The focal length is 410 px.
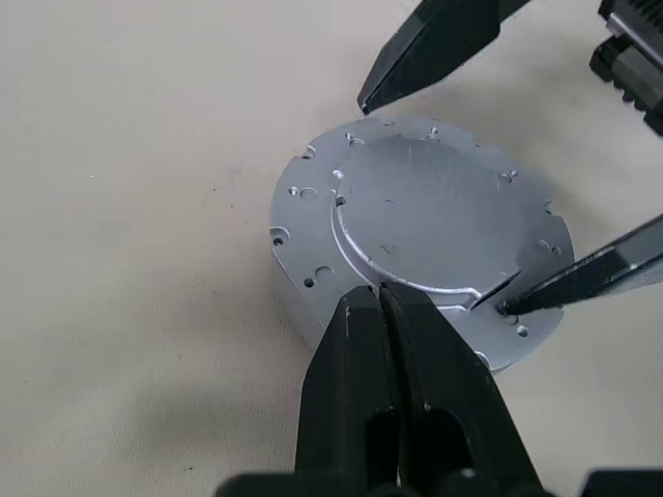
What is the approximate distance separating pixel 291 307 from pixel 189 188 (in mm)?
59

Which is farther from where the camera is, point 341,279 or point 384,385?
point 341,279

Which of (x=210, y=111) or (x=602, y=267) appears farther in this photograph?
(x=210, y=111)

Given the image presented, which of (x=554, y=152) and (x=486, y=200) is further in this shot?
(x=554, y=152)

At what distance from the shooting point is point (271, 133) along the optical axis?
0.162 meters

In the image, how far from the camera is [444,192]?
0.409 feet

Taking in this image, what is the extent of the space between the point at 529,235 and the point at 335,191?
0.059 m

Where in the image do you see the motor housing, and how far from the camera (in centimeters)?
(414, 238), 11.2 centimeters

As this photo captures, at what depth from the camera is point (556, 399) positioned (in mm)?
127

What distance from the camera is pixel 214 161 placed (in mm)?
150

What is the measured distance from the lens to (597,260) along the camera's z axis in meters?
0.093

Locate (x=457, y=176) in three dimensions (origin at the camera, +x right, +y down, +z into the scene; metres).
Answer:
(0.040, -0.023, 0.129)

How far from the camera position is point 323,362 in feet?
0.233

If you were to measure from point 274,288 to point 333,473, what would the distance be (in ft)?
0.274

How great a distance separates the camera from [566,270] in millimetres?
98

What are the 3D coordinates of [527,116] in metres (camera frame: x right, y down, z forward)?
(0.094, -0.065, 0.196)

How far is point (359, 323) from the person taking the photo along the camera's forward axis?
0.077 meters

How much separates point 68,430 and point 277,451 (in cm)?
5.2
